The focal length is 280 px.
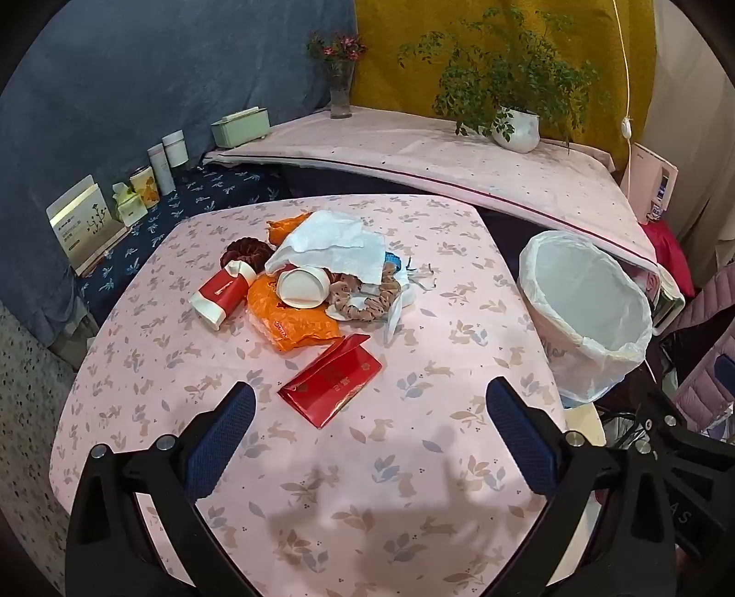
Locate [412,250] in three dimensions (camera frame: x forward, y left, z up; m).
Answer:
(0.416, -0.065, 0.071)

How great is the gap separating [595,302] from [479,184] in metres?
0.33

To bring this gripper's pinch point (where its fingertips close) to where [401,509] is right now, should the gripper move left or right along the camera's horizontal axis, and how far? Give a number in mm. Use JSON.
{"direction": "right", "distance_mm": 27}

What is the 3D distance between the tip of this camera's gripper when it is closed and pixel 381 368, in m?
0.15

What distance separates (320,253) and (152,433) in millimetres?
294

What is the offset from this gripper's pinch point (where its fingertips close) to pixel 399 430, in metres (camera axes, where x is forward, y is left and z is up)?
(0.104, -0.028, -0.085)

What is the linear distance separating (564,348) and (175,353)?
19.41 inches

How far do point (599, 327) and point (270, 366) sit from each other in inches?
22.32

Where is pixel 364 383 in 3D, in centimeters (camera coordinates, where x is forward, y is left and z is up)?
(26.6, 0.4, -8.3)

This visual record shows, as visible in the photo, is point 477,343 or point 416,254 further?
point 416,254

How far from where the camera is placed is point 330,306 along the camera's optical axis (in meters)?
0.32

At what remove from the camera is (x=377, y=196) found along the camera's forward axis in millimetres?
542

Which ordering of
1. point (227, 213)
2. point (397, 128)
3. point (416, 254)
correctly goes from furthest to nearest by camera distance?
point (397, 128) → point (227, 213) → point (416, 254)

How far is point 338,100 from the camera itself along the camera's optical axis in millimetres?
1022

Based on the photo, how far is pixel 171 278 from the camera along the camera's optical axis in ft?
1.35

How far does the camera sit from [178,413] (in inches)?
9.57

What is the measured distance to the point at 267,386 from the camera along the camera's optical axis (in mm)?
270

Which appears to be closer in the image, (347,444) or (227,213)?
(347,444)

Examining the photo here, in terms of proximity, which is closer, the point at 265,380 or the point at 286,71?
the point at 265,380

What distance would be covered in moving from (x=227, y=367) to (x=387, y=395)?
0.591ft

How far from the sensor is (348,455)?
21.9 centimetres

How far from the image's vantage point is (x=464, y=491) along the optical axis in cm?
18.8

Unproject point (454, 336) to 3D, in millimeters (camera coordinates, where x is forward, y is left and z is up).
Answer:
(303, -95, -43)

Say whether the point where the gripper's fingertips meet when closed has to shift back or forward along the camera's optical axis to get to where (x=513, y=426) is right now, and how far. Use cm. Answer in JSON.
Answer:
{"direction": "back", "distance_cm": 4.8}

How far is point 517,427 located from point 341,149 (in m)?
0.71

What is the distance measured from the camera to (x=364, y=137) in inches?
30.51

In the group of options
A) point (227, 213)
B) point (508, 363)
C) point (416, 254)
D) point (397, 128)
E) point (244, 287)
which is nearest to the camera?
point (508, 363)
